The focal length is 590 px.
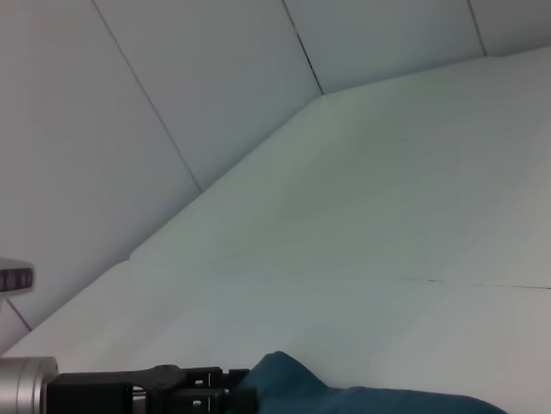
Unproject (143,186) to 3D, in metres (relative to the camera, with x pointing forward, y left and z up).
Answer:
(1.041, 0.231, 0.037)

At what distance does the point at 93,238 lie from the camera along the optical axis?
979 millimetres

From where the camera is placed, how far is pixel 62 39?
949 millimetres

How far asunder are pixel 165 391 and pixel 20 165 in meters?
0.613

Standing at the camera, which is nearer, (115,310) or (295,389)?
(295,389)

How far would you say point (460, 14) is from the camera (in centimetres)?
98.1

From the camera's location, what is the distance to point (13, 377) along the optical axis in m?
0.412

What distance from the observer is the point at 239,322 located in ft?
2.049

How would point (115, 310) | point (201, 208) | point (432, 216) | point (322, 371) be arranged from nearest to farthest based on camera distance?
point (322, 371)
point (432, 216)
point (115, 310)
point (201, 208)

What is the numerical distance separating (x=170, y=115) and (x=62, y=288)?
0.353 m

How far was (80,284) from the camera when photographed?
0.963 m

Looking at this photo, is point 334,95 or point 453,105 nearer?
point 453,105

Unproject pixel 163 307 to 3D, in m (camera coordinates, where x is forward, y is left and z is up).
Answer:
(0.748, 0.142, -0.127)

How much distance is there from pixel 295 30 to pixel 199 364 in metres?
0.838

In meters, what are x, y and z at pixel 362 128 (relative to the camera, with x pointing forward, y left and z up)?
(0.990, -0.145, 0.131)

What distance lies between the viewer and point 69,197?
95.5 centimetres

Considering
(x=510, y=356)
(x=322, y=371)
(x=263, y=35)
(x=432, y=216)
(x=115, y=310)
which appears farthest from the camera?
(x=263, y=35)

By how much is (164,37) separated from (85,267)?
1.392ft

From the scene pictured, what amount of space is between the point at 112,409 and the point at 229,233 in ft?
1.509

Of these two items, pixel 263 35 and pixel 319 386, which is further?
pixel 263 35

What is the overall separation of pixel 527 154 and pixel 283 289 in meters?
0.306

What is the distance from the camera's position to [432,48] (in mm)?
1056

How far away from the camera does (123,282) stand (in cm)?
88.8
